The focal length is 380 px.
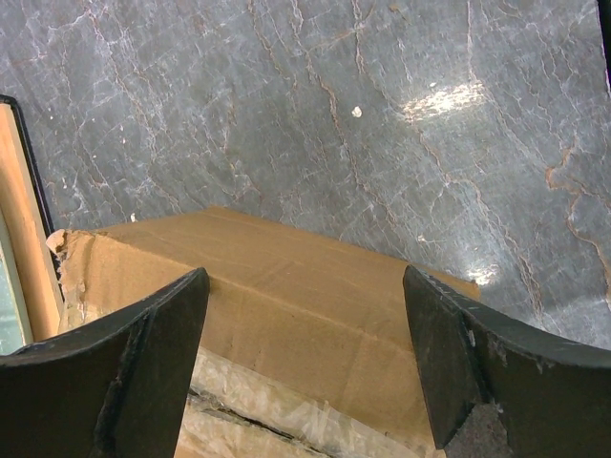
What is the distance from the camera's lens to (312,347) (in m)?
0.14

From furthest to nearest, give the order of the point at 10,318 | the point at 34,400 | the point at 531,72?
the point at 10,318 → the point at 531,72 → the point at 34,400

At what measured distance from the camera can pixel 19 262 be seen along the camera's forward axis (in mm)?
328

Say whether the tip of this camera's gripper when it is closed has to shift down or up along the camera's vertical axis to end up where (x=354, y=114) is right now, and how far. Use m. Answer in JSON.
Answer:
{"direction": "up", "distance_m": 0.099}

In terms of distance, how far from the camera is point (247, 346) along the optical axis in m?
0.15

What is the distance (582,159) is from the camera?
23.0 centimetres

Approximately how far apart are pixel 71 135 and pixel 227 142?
150 mm

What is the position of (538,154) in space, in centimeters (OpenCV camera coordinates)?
(14.5, -4.9, 23.6)

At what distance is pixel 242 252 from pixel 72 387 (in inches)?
5.04

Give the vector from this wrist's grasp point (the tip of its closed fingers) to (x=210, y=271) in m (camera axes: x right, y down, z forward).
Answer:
(-0.040, -0.002, 0.007)

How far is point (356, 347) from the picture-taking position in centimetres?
13.7

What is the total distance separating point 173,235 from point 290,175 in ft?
0.36

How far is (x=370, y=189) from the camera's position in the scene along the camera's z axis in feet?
0.87

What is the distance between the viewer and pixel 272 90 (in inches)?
10.76

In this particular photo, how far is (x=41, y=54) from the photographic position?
32.0 centimetres

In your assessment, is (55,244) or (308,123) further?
(308,123)

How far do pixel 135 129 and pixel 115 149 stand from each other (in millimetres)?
25

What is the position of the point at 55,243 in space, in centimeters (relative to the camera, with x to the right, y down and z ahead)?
(-10.9, 0.6, 15.8)

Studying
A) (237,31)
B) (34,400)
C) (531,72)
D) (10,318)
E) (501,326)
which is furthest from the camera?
(10,318)

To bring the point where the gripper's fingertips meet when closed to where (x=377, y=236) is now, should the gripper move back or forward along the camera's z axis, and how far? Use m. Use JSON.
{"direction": "forward", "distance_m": 0.117}

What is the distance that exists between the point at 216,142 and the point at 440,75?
0.551 feet

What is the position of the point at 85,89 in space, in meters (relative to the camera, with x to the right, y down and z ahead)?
(-0.191, -0.120, 0.313)

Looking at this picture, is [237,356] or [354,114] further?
[354,114]

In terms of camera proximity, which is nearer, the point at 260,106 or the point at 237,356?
the point at 237,356

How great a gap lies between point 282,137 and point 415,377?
0.644ft

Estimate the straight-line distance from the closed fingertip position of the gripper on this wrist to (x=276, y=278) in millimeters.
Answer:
23

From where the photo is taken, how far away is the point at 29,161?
0.33 m
